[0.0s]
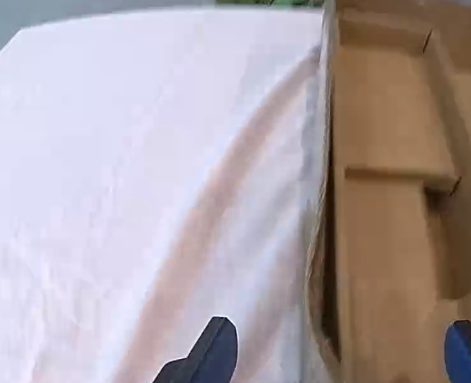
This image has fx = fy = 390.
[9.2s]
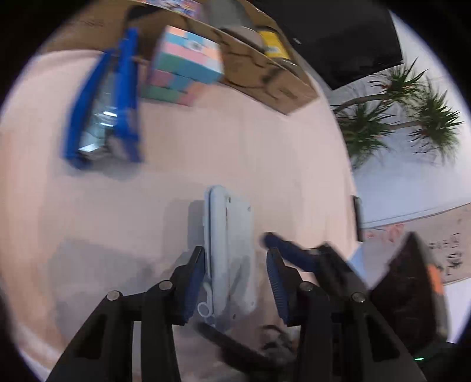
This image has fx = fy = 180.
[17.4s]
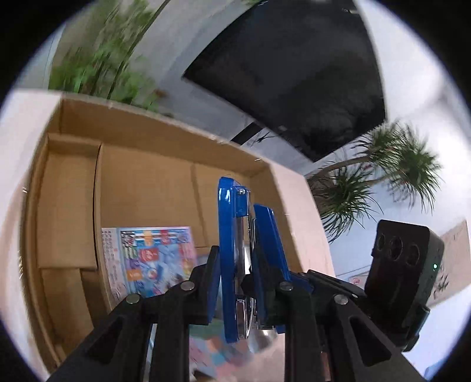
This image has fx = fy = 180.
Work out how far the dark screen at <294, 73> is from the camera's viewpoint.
55.1 centimeters
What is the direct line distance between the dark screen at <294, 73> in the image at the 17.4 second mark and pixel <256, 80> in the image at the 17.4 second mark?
15.7 centimeters
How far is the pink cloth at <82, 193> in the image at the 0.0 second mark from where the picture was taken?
29.5 centimeters
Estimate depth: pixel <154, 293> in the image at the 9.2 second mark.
6.8 centimeters
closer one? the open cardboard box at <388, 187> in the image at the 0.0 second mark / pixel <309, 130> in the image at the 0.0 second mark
the open cardboard box at <388, 187> in the image at the 0.0 second mark
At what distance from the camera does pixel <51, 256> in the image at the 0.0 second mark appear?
26.5 centimeters
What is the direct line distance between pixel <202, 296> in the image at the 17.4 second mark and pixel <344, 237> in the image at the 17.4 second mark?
165.9 centimeters
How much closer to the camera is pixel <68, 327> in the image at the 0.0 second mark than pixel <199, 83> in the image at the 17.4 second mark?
31.6 centimeters
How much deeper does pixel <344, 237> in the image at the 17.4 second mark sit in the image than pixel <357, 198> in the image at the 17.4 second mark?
25.6 centimeters
